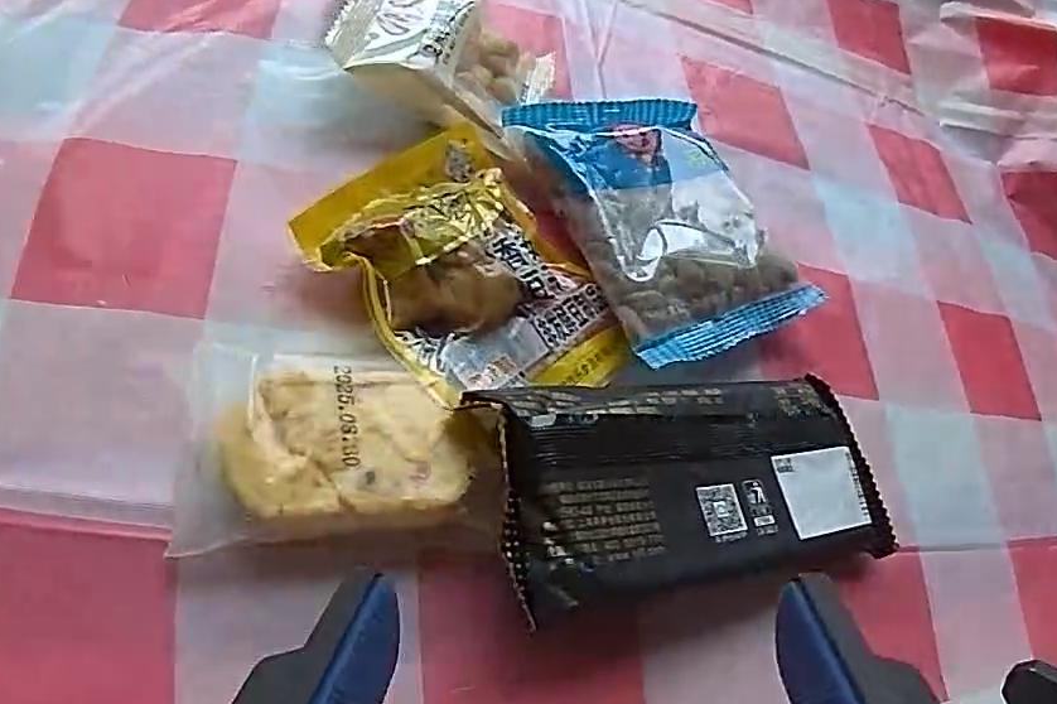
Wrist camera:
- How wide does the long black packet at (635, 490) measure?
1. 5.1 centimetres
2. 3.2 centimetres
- 1
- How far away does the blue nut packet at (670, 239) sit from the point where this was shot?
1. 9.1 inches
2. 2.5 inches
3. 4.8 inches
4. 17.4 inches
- 1
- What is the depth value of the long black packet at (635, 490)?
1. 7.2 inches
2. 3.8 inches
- 1
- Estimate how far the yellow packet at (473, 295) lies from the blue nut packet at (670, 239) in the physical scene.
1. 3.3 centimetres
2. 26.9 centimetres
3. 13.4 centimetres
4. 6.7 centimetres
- 4
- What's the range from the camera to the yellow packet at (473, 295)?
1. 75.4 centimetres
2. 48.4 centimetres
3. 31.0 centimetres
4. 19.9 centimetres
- 4
